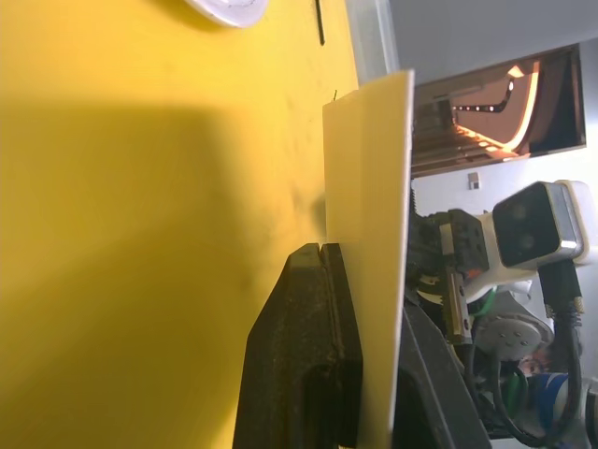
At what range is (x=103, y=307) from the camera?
2.78 inches

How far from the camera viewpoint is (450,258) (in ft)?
0.736

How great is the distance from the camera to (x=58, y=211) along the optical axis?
0.065 metres

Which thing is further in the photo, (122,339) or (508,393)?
(508,393)

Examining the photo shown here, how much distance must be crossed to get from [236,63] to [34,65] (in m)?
0.087

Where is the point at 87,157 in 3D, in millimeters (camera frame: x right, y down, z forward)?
(-42, -13, 72)

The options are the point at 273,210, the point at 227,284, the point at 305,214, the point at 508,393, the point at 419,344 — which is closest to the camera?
the point at 419,344

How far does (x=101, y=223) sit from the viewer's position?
7.3cm

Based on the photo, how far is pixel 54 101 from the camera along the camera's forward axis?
67 mm

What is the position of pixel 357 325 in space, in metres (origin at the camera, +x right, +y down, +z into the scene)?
(0.010, 0.018, 0.063)

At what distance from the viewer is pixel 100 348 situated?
69mm

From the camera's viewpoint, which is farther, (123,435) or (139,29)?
(139,29)

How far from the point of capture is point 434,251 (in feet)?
0.750

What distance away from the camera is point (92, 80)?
0.077 metres

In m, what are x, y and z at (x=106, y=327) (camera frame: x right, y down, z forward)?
(-0.038, 0.021, 0.071)

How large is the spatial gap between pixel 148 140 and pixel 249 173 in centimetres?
5.3

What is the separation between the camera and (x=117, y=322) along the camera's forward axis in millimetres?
73

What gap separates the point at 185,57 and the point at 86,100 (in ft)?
0.150

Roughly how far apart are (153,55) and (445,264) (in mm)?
195

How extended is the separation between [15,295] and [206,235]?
0.054 m

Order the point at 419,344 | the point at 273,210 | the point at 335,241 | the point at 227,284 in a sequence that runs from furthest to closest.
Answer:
the point at 273,210
the point at 227,284
the point at 335,241
the point at 419,344

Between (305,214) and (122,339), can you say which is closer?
(122,339)

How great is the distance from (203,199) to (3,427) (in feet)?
0.224
